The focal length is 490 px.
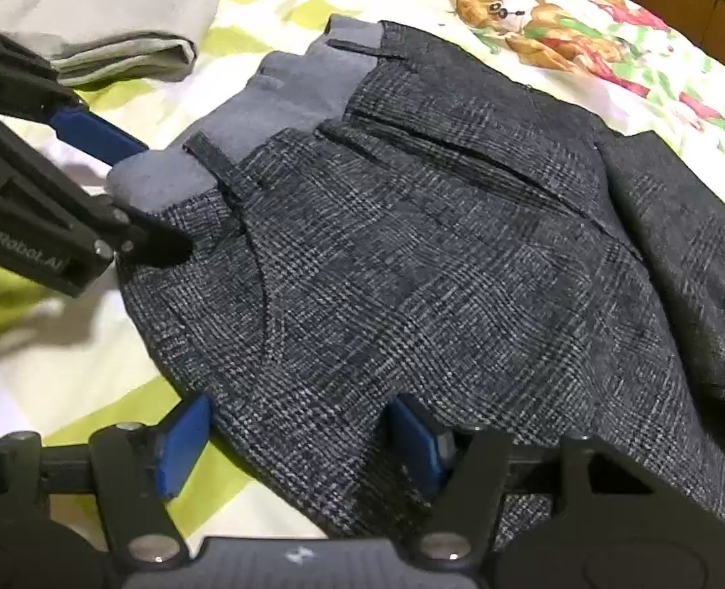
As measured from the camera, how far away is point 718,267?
23.7cm

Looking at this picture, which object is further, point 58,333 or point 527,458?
point 58,333

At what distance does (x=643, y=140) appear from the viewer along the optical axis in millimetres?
357

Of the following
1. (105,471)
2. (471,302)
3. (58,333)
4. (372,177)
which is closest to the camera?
(105,471)

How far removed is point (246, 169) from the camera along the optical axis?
0.727 feet

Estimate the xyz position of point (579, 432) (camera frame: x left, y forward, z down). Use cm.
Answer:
(-7.8, 15.9, 4.8)

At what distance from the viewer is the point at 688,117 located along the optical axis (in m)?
0.424

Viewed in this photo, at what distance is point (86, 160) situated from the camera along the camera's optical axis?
228 millimetres

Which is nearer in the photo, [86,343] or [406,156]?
[86,343]

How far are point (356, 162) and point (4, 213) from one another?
0.168 meters

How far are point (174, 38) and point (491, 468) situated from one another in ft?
1.024

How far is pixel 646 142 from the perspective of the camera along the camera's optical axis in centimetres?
35.4

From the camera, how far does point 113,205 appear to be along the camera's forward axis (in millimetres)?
155

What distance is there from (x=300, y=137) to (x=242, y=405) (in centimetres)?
14.3

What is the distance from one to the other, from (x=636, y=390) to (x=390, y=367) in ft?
0.343

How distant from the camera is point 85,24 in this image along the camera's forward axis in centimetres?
28.2

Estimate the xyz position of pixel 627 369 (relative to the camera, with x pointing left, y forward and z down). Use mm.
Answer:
(-112, 184, 31)

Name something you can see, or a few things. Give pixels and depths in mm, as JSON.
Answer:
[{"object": "beige cloth", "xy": [106, 18], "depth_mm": 296}, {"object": "pants", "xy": [438, 270], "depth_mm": 203}]
